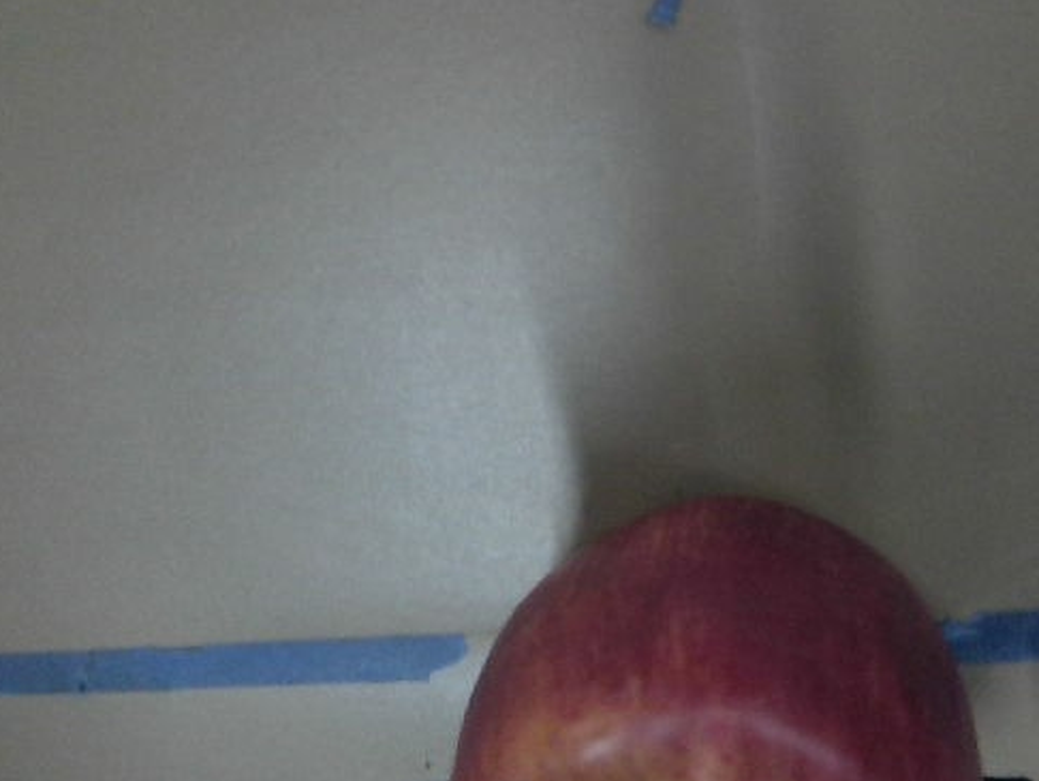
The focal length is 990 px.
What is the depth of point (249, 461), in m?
0.18
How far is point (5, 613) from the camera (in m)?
0.20
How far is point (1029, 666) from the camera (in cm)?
16.9
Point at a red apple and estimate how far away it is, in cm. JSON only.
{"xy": [717, 773], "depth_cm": 13.6}
